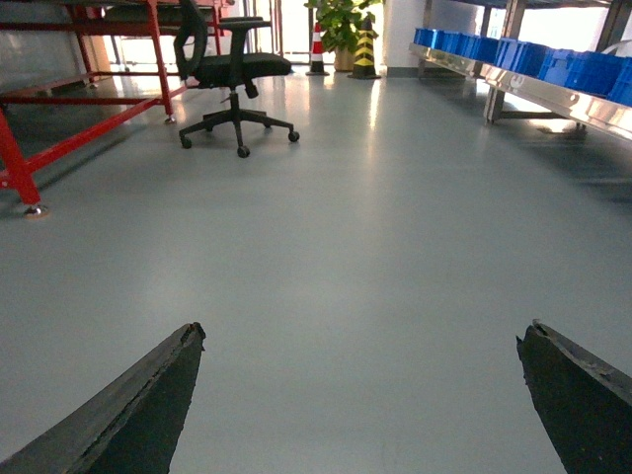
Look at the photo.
Question: Out of point (198, 41) and point (24, 223), which is closer in? Tell me briefly.
Answer: Point (24, 223) is the nearer one.

Question: Depth reading at point (16, 199)? Tell me briefly.
Answer: That's 5.1 ft.

Question: From the camera, how far is point (554, 341)? Tell me briefly.
Answer: That's 0.3 ft.

